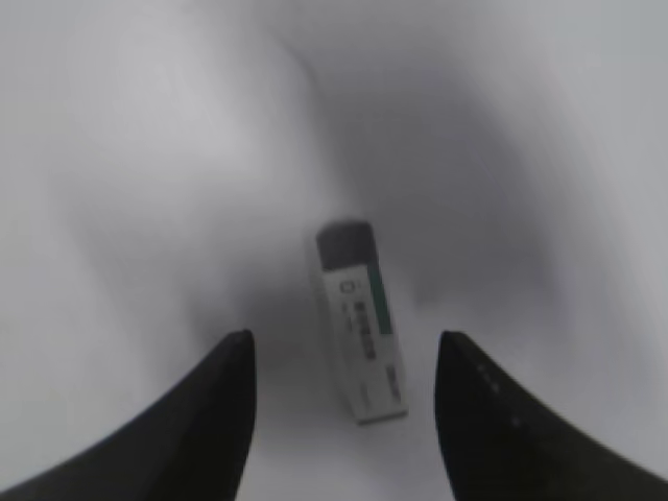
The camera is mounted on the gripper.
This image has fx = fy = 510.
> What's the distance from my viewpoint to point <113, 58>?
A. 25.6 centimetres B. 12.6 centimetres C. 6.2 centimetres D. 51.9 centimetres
B
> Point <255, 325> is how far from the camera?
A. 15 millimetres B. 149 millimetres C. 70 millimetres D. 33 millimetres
B
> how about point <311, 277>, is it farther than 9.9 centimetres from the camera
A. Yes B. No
A
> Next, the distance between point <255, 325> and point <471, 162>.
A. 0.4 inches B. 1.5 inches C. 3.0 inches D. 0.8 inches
C
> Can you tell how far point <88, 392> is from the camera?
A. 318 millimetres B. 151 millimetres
B
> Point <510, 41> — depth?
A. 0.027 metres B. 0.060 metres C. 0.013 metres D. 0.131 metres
D
